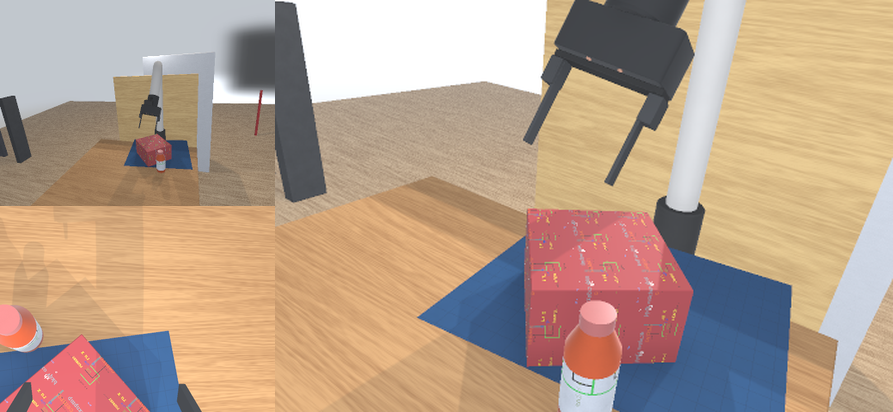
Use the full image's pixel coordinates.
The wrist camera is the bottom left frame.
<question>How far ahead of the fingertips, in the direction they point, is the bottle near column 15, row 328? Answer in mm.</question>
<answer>Approximately 93 mm.</answer>
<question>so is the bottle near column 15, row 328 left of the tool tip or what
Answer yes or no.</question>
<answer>Yes.</answer>
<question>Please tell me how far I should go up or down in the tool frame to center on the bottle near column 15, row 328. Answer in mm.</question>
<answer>Up: 12 mm.</answer>
